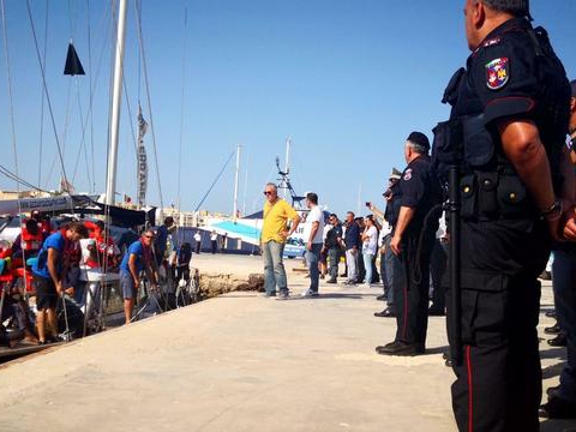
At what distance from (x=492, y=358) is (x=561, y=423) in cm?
108

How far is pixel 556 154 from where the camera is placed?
2.58m

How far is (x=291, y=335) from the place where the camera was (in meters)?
5.79

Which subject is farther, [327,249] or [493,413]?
[327,249]

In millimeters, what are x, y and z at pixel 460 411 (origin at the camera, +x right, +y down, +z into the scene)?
(690, 783, 2492)

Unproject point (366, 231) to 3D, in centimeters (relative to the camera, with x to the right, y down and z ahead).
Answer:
(189, 36, 1483)

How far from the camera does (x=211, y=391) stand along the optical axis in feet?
11.5

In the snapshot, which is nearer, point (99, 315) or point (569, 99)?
point (569, 99)

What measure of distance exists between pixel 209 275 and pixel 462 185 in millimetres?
15318

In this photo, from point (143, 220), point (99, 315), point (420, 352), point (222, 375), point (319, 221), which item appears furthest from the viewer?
point (143, 220)

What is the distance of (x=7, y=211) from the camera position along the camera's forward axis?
35.3 feet

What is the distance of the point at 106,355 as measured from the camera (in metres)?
4.49

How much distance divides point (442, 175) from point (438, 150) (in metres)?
0.15

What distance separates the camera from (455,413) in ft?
8.34

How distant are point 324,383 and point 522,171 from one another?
6.62 ft

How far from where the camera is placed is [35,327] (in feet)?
25.0

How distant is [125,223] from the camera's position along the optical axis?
45.6ft

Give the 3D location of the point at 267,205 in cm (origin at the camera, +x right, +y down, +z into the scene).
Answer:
(-34, -16, 989)

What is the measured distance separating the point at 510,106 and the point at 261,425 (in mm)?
1797

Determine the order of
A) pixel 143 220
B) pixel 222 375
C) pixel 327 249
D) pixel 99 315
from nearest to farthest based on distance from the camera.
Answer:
pixel 222 375
pixel 99 315
pixel 143 220
pixel 327 249

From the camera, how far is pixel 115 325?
30.9ft

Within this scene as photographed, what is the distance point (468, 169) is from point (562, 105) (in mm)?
435

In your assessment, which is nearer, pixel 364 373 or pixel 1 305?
pixel 364 373
